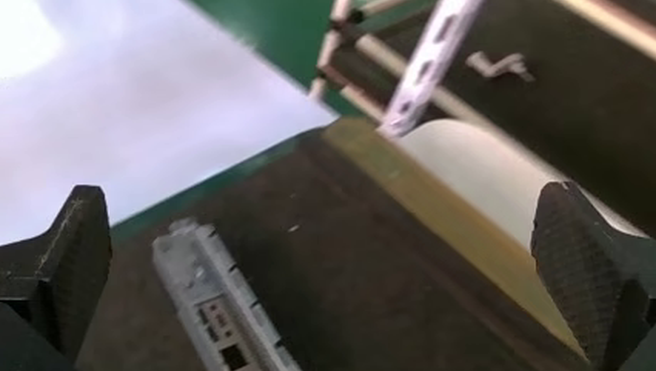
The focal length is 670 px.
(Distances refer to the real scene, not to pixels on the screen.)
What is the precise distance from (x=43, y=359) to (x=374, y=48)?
121.3 cm

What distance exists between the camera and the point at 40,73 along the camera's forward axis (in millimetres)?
594

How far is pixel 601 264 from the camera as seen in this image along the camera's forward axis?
132mm

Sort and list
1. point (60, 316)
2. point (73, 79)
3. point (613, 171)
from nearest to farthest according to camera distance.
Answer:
point (60, 316), point (73, 79), point (613, 171)

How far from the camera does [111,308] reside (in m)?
0.34

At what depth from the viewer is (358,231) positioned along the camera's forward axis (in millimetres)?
429

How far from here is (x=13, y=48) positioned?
0.60m

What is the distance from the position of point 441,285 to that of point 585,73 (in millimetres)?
1182

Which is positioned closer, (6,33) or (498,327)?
(498,327)

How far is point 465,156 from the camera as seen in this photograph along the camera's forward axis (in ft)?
1.90

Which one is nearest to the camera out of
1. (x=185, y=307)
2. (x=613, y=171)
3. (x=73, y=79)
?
(x=185, y=307)

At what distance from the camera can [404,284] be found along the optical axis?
410mm

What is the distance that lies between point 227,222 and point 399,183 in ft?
0.41

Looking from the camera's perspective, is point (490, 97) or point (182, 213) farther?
point (490, 97)

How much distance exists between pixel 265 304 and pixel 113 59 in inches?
14.46

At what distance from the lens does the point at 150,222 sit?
0.39 m

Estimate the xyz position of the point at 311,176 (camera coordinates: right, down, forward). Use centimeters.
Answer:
(-1.2, -0.6, 45.1)

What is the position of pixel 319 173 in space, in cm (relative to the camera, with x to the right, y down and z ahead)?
(-0.7, -0.9, 45.6)

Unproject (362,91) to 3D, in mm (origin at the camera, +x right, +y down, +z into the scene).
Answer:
(64, -181, 1296)

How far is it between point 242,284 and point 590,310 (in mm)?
243

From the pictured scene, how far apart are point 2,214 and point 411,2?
3.517 ft

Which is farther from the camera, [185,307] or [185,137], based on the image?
[185,137]

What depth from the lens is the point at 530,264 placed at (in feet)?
1.47
